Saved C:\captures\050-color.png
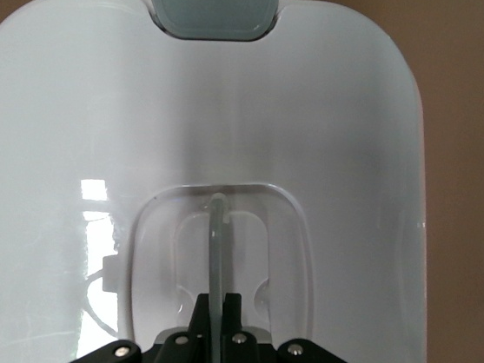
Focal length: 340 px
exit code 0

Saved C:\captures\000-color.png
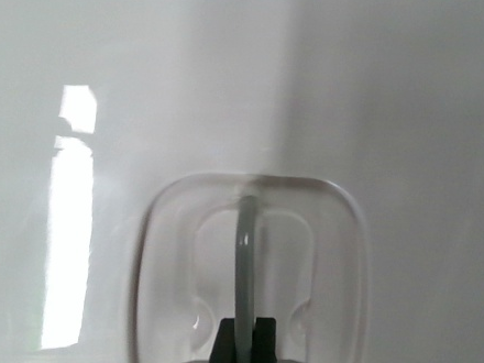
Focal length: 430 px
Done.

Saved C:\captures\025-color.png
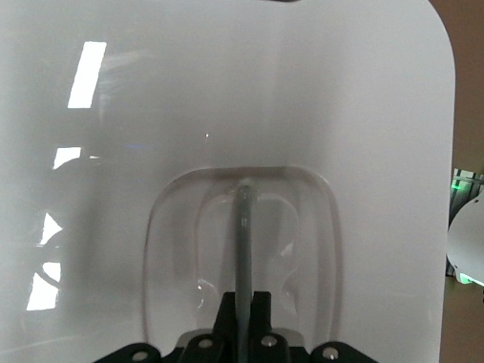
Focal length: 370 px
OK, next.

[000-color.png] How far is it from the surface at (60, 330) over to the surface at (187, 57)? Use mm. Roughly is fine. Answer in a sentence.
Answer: Taking depth into account, the surface at (60, 330) and the surface at (187, 57) are 167 mm apart.
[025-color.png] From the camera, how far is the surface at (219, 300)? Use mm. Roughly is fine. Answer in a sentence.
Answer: From the lens, the surface at (219, 300) is about 212 mm away.
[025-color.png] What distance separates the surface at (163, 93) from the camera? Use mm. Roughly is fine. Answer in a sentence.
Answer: The camera sees the surface at (163, 93) at a depth of 205 mm.
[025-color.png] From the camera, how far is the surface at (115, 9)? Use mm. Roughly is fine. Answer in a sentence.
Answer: The distance from the camera to the surface at (115, 9) is 188 mm.
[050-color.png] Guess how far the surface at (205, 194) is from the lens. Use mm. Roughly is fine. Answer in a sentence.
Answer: The camera is separated from the surface at (205, 194) by 225 mm.
